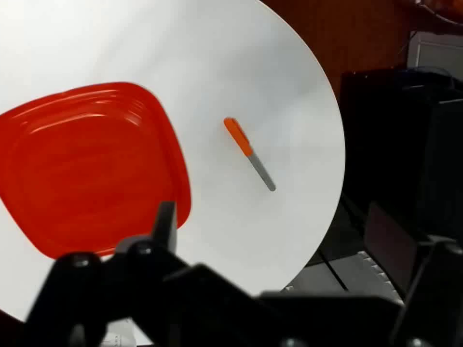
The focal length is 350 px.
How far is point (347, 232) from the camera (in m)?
1.49
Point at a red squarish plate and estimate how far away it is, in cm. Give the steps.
Pixel: (85, 168)
Edges: (4, 203), (175, 135)
Span in the image = sqrt((175 - 4)^2 + (203 - 135)^2) = 184 px
Actual span: about 25.3 cm
Distance = focal length * actual span / span in the image = 350 * 25.3 / 184 = 48.1 cm
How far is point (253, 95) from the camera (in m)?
0.48
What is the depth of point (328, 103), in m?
0.50
